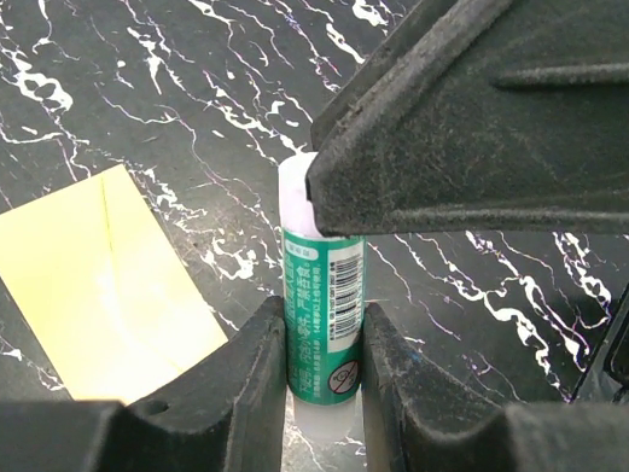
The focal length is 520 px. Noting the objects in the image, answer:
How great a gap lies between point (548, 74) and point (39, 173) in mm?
393

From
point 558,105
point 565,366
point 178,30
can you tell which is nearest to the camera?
point 558,105

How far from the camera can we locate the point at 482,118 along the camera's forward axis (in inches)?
3.14

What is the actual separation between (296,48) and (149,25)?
133 millimetres

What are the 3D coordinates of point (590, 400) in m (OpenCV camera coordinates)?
(0.277, 0.164, 0.506)

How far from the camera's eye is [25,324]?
1.174 feet

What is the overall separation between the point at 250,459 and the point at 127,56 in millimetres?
428

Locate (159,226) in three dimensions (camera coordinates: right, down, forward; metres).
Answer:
(-0.119, -0.007, 0.408)

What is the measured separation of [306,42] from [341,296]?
0.439m

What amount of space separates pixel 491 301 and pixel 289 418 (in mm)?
227

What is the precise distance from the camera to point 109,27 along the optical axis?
17.32 inches

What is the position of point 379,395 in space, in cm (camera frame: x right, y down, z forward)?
(1.2, 2.8, 9.1)

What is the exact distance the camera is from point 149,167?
418mm

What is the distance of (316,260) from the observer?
0.110 metres

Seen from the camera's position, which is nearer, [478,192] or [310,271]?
[478,192]

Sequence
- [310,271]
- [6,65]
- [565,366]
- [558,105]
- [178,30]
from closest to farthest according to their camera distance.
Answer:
1. [558,105]
2. [310,271]
3. [6,65]
4. [178,30]
5. [565,366]

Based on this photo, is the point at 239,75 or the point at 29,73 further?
the point at 239,75

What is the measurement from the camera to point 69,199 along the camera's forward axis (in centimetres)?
38.7

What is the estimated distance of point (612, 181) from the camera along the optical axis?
0.268 feet

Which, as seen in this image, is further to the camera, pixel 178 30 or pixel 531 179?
pixel 178 30

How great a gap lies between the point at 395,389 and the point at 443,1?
0.080 metres

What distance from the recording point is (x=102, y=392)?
360 mm

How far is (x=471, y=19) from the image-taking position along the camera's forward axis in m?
0.074
